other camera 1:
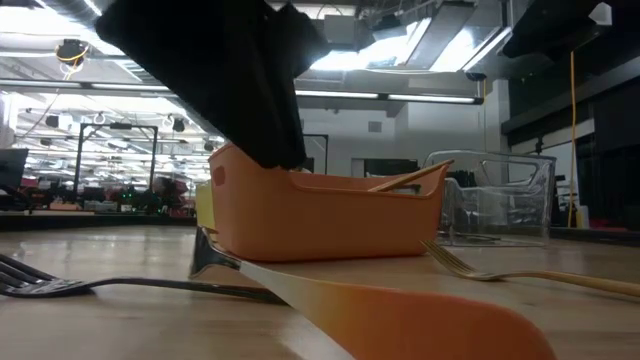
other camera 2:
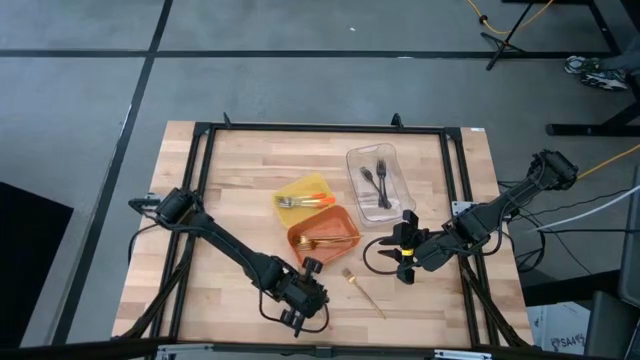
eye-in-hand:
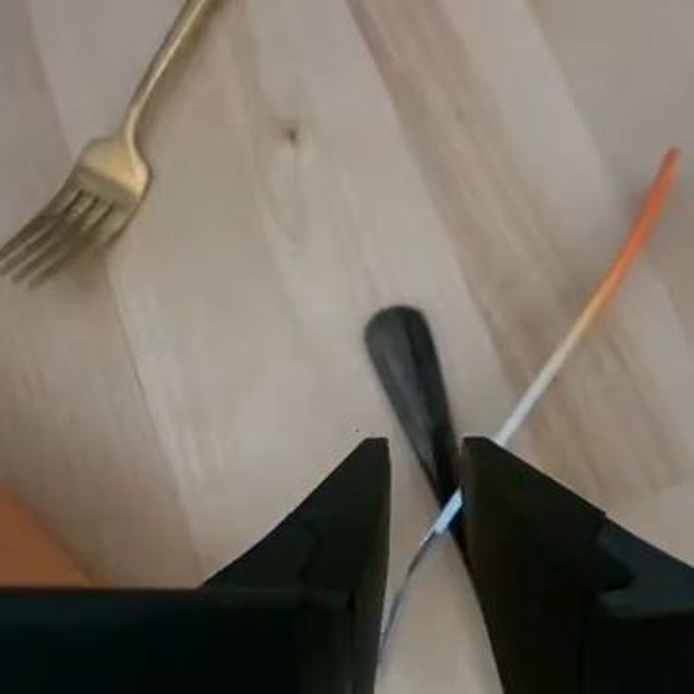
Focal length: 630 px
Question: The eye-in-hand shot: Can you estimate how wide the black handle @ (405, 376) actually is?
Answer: 1.5 cm

